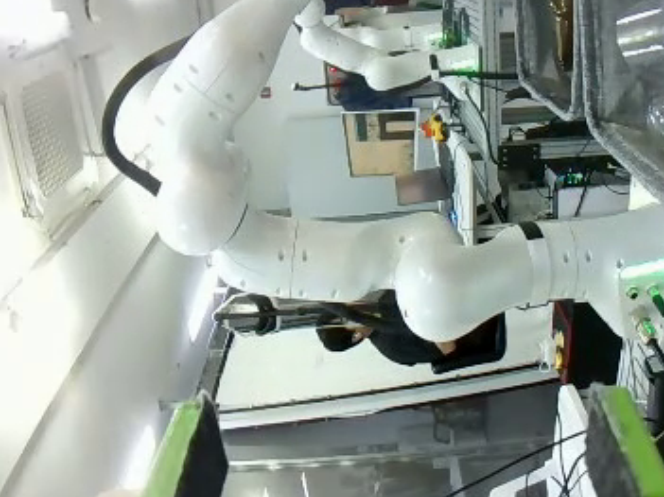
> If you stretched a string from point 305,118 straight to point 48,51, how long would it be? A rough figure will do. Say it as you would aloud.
One hundred ninety-eight centimetres
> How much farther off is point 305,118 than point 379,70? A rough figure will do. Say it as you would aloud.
Two hundred thirty-seven centimetres
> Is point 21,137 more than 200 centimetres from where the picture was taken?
Yep
